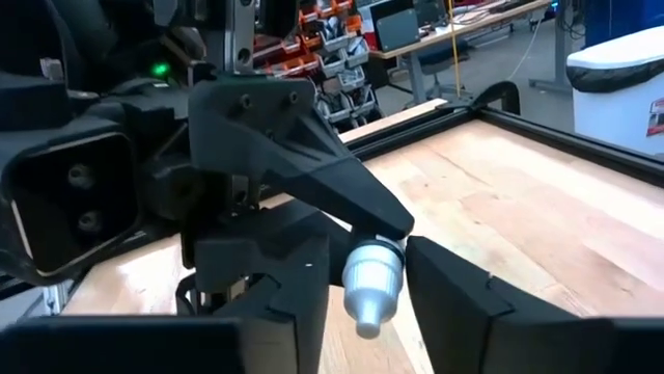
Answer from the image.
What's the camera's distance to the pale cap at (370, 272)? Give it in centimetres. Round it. Approximately 10 centimetres.
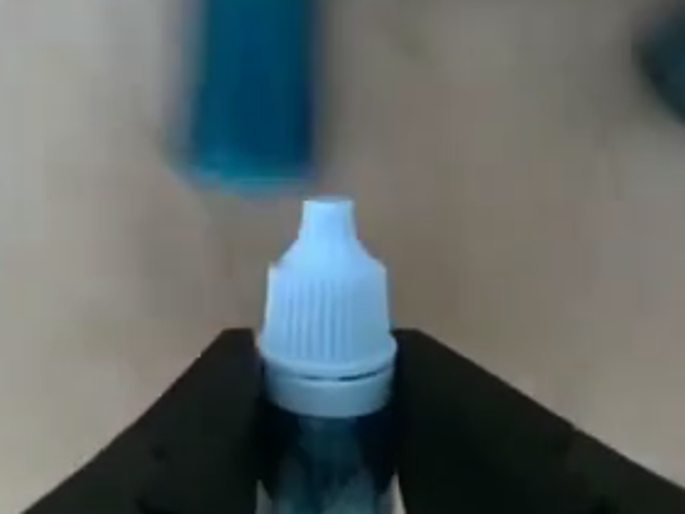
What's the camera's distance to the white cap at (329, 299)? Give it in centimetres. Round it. Approximately 9 centimetres.
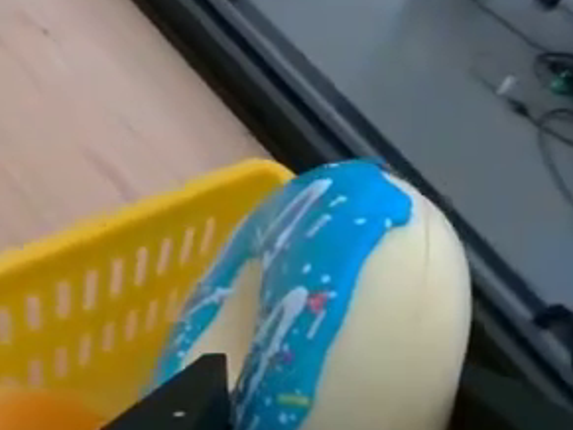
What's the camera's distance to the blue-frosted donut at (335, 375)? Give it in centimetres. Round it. Approximately 8 centimetres.
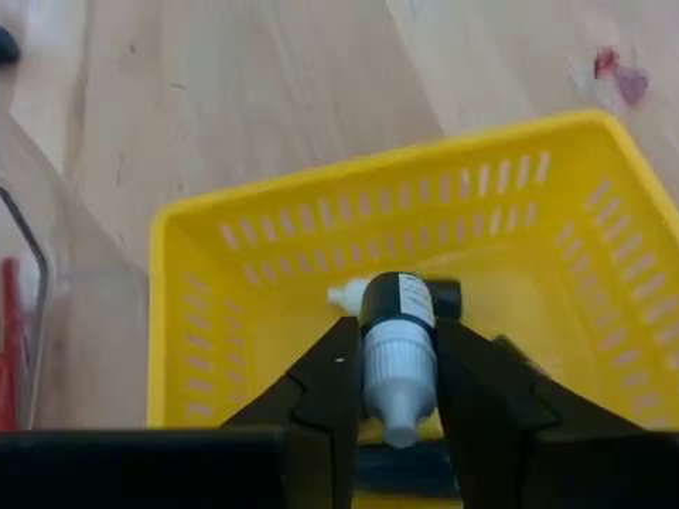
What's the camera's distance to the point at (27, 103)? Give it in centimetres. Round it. Approximately 28 centimetres.
